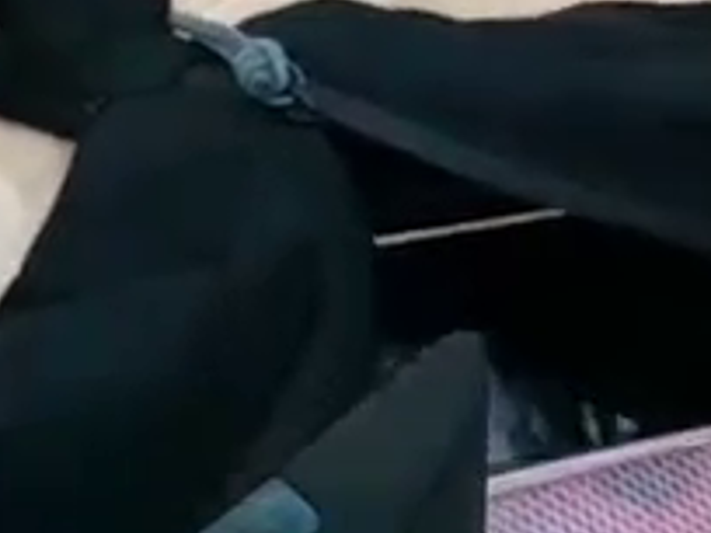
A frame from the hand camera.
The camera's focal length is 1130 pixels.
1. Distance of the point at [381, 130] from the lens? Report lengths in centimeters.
27.3cm, roughly.
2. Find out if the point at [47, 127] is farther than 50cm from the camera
Nope.
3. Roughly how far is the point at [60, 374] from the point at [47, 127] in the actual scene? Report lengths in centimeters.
Roughly 12.8cm in a straight line.
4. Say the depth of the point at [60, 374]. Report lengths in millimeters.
251mm.
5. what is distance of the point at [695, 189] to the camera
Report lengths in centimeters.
That's 25.8cm.
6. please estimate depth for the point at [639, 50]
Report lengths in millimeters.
It's about 267mm away.
